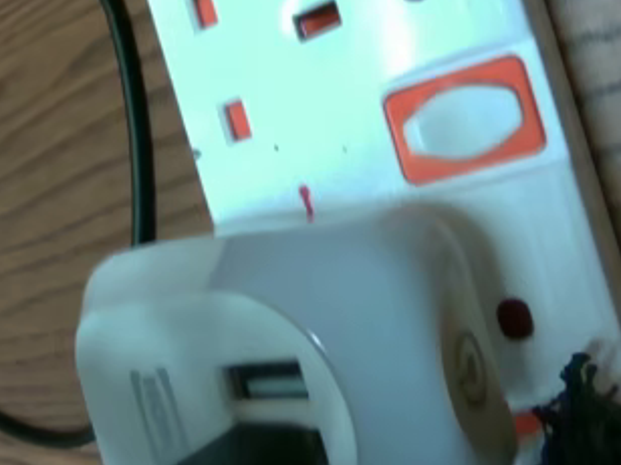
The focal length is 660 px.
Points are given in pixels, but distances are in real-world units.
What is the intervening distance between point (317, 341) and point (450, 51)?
0.050 m

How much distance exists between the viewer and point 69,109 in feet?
0.588

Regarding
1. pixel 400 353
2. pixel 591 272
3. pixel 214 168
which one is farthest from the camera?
pixel 214 168

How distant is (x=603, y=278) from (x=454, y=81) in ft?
0.121

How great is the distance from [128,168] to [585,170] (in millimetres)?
113

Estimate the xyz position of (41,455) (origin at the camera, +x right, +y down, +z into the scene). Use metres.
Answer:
(-0.094, 0.078, 0.224)

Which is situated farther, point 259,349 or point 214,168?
point 214,168

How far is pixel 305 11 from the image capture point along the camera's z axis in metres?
0.108

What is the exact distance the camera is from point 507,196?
103mm

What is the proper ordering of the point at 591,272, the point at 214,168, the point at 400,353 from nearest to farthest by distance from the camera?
the point at 400,353, the point at 591,272, the point at 214,168

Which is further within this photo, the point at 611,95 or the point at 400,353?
the point at 611,95

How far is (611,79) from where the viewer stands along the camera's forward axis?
11.2 centimetres

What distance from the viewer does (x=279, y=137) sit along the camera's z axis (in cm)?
11.6

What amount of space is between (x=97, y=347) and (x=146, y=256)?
1.7cm

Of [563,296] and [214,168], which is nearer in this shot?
[563,296]

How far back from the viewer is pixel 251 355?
89 millimetres

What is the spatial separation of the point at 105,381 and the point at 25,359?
0.427 ft

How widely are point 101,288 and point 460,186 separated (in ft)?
0.198

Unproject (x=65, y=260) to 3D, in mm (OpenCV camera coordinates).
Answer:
(-75, 9, 194)

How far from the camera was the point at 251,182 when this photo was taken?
121 millimetres

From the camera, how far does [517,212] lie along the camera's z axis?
0.338 ft

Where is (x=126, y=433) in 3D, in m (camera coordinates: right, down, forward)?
(-0.030, 0.033, 0.106)

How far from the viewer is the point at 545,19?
110 mm
